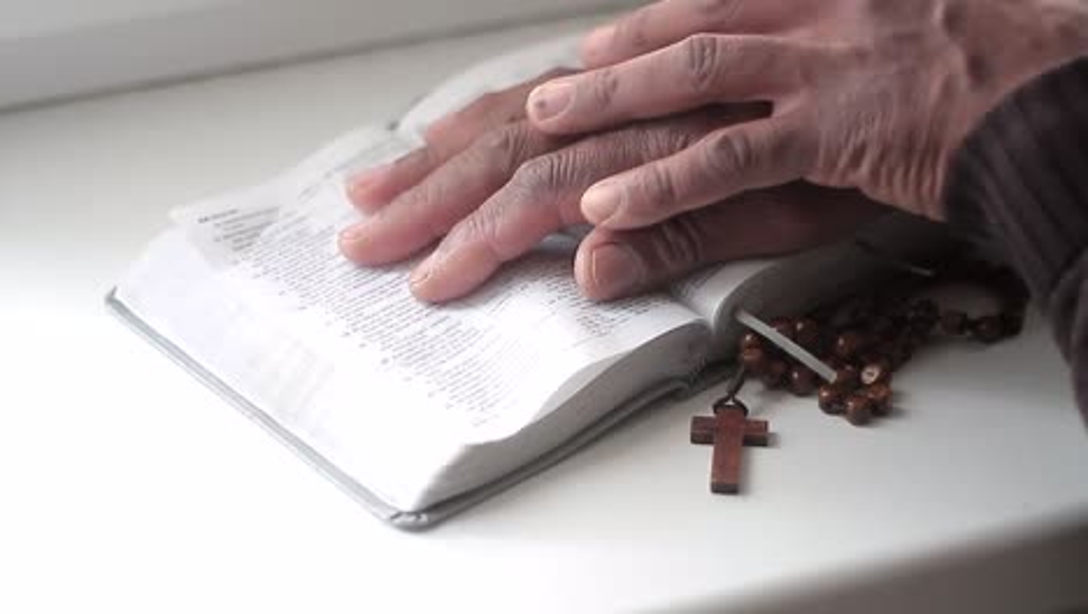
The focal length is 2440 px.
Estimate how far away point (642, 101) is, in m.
0.81
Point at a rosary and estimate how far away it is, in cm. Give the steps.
Location: (849, 354)
Edges: (691, 433), (1014, 275)
Size in pixels = √((1014 − 691)² + (433 − 275)²) = 360 px
True size ≈ 11.6 cm
Distance from the camera = focal length × true size ÷ size in pixels = 2440 × 11.6 ÷ 360 = 78.6 cm
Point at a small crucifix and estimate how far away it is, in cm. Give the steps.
Location: (728, 440)
Edges: (724, 494), (731, 398)
Size in pixels = √((731 − 724)² + (494 − 398)²) = 96 px
True size ≈ 3.0 cm
Distance from the camera = focal length × true size ÷ size in pixels = 2440 × 3.0 ÷ 96 = 76.2 cm
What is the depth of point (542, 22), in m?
1.03
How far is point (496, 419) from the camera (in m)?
0.75
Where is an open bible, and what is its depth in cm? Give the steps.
Location: (456, 357)
Edges: (108, 301), (924, 252)
Size in pixels = √((924 − 108)² + (301 − 252)²) = 817 px
True size ≈ 26.3 cm
Distance from the camera = focal length × true size ÷ size in pixels = 2440 × 26.3 ÷ 817 = 78.5 cm
